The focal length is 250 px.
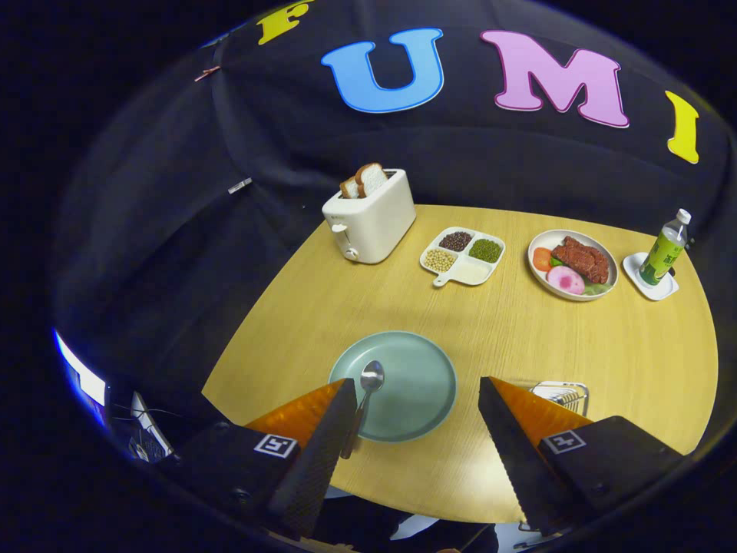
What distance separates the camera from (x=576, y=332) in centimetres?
30.3

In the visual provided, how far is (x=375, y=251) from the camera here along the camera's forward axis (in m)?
0.56

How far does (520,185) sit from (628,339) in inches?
21.01

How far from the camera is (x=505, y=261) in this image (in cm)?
47.9

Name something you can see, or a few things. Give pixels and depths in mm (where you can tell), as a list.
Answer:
- round wooden table (613,361): 233 mm
- pale green plate (413,384): 344 mm
- white toaster (371,219): 513 mm
- green bottle (663,250)
- metal spoon (367,388): 360 mm
- wire cutlery holder (565,395)

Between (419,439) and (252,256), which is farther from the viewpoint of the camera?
(252,256)

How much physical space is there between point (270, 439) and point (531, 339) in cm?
40.1

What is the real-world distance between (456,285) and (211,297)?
35.68 inches

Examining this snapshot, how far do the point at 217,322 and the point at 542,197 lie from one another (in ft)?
4.10

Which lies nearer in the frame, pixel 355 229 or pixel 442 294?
pixel 442 294

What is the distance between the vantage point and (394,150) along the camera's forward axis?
66.2 centimetres

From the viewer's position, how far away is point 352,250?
1.876ft

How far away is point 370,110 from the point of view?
57.5cm

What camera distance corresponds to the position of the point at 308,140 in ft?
2.46

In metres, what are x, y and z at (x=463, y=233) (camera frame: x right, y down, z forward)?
(0.225, -0.121, 0.568)

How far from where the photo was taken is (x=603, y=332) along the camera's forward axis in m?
0.28

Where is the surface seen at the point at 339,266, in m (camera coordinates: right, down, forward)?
(-0.073, -0.028, 0.627)

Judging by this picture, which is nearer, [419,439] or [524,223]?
[419,439]
